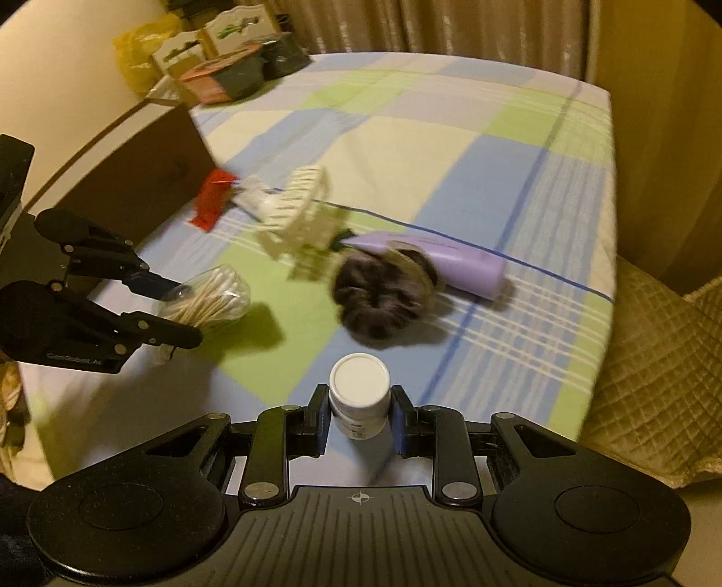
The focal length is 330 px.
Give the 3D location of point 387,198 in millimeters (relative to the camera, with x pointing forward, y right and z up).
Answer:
(291, 26, 102)

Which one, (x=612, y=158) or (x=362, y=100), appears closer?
(x=612, y=158)

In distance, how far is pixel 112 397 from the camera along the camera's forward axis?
238mm

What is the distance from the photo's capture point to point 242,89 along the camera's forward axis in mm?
524

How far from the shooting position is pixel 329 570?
0.126 ft

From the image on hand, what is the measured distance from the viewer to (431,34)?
1116 mm

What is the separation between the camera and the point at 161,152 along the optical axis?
30.8cm

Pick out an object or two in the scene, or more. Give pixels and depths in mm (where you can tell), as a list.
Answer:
- small white-capped bottle (359, 395): 117 mm
- brown box (135, 180): 303 mm
- yellow bag (135, 54)

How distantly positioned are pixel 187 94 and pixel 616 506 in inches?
65.03

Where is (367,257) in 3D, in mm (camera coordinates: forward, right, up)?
(205, 5, 34)

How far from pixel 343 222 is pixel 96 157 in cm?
48.7

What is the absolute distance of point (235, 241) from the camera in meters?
0.304

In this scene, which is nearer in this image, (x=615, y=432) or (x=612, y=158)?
(x=612, y=158)

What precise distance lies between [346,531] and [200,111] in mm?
795

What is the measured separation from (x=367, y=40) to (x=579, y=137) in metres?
1.532

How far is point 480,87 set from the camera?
386 mm

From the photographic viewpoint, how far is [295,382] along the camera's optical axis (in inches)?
8.43

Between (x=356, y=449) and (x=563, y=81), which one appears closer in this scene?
(x=356, y=449)
